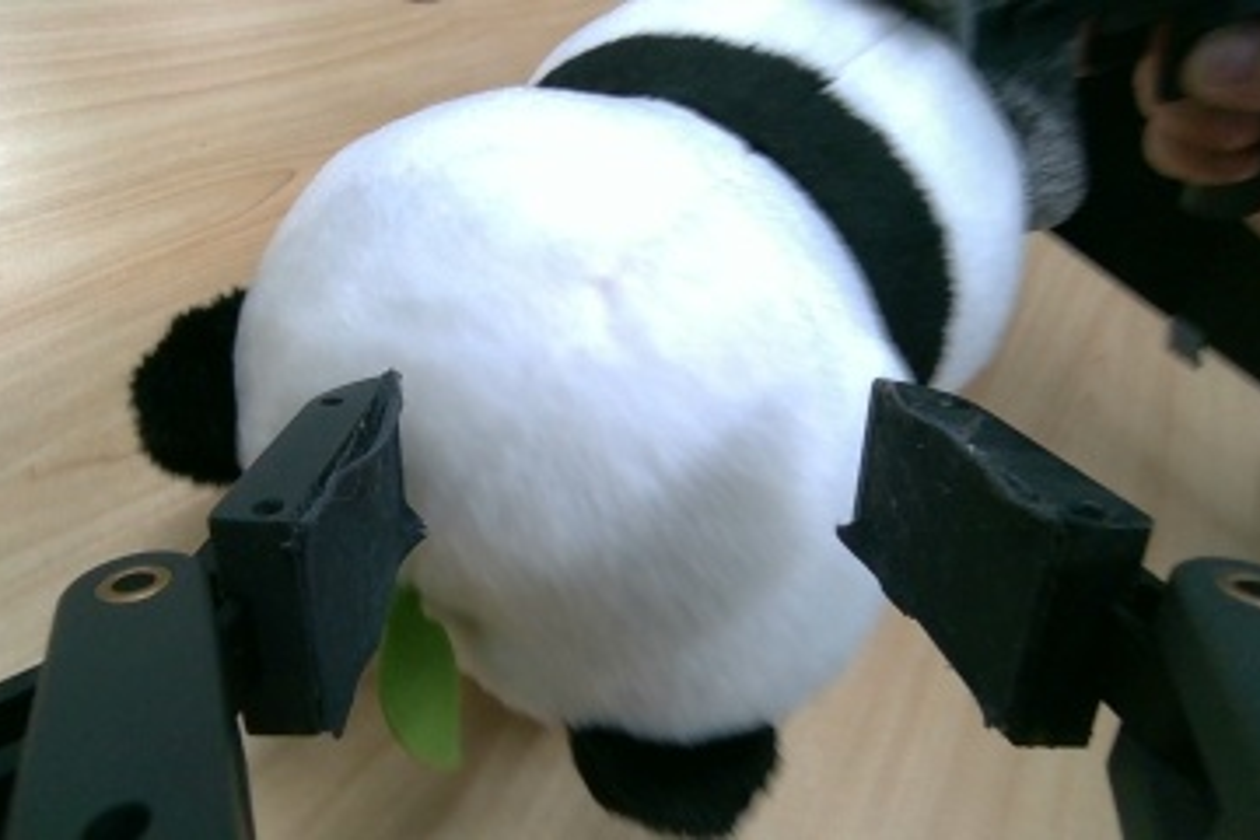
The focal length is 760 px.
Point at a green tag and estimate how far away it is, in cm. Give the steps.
Pixel: (421, 677)
Opposite edges: (421, 607), (421, 757)
Apparent size = 757 − 607 = 150 px
True size ≈ 2.4 cm
Distance = focal length × true size ÷ apparent size = 760 × 2.4 ÷ 150 = 12.2 cm
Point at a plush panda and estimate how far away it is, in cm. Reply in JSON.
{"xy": [603, 383], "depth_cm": 12.3}
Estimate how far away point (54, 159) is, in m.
0.23
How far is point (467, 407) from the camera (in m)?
0.12
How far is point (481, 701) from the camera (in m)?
0.17
